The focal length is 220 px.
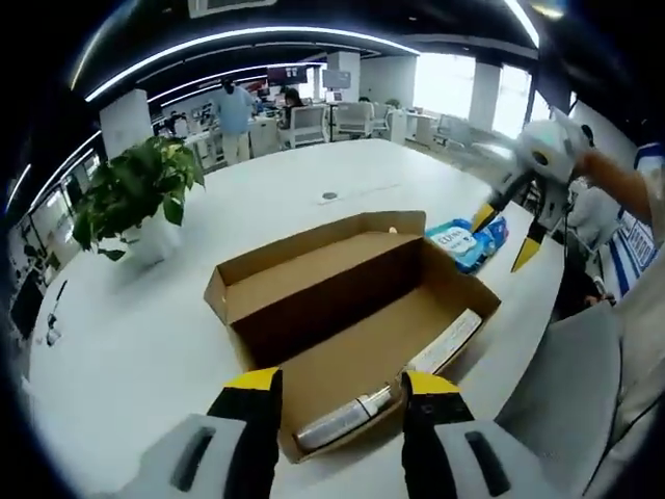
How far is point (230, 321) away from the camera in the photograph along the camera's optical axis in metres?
0.205

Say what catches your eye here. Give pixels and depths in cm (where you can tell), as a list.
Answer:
- soft pack (464, 240): 37.8 cm
- white tabletop (125, 333)
- potted plant (135, 192)
- open shoe box (353, 312): 31.4 cm

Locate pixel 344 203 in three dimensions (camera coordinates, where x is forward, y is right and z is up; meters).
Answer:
(0.550, 0.005, 0.176)

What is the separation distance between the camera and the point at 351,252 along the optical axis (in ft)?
1.073

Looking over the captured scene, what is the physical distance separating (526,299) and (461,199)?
407 millimetres

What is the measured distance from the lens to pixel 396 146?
40.80 inches

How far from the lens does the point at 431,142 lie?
366.6 centimetres

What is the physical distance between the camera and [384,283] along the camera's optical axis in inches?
12.57

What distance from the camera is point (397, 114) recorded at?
3.145 metres

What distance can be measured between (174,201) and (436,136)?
4.653 metres

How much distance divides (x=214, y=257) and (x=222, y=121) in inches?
97.97

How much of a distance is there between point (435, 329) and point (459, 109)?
16.056ft

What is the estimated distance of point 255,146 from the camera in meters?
2.424

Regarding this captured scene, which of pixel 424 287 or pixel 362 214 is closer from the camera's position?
pixel 424 287

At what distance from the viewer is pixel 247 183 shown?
26.27 inches

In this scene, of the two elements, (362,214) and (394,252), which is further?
(362,214)

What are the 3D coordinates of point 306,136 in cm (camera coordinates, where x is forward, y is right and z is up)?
(228.2, -44.5, 163.6)

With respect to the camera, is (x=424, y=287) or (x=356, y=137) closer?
(x=424, y=287)
